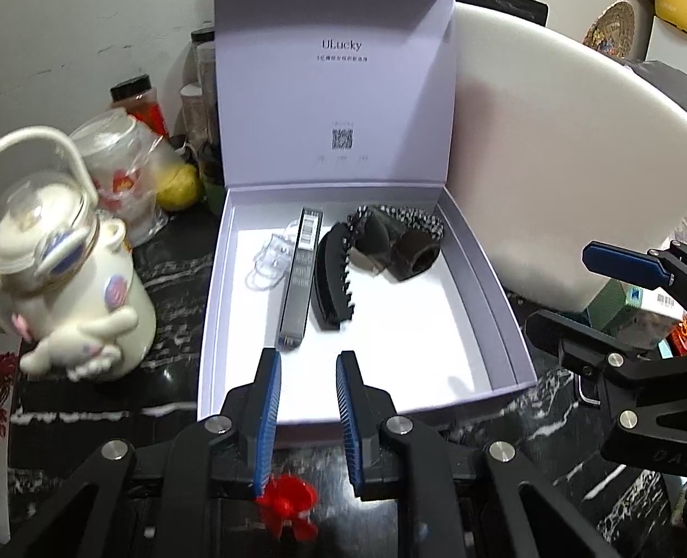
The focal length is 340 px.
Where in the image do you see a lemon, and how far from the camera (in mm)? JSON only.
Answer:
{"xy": [178, 185], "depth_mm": 335}

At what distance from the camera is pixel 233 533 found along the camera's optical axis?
0.564ft

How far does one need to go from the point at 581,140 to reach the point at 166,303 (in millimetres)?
392

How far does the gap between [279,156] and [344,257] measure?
4.42 inches

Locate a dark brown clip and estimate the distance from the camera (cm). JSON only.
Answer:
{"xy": [411, 251], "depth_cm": 30.0}

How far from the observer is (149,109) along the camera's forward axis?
1.185 ft

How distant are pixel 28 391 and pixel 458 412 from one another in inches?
14.46

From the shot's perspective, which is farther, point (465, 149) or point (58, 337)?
point (465, 149)

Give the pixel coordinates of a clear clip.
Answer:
[270, 257]

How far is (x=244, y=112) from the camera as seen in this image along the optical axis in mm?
270

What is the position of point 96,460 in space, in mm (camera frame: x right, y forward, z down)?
(-56, 56, 44)

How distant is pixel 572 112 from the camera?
20.1 centimetres

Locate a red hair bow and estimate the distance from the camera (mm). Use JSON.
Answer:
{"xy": [286, 501], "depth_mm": 171}

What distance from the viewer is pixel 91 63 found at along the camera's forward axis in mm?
304

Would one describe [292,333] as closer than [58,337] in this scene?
No

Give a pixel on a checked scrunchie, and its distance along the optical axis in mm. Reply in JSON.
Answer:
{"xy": [410, 218], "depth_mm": 335}

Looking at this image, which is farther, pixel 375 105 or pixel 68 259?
pixel 375 105

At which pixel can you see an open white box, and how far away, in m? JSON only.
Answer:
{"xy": [484, 285], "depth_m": 0.280}

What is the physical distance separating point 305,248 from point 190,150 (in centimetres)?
28.7

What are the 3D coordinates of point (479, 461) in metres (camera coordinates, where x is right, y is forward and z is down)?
(0.035, 0.071, 0.045)

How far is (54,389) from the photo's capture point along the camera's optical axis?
8.24 inches

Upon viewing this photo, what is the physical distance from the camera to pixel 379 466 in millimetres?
72

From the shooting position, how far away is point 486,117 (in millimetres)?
267
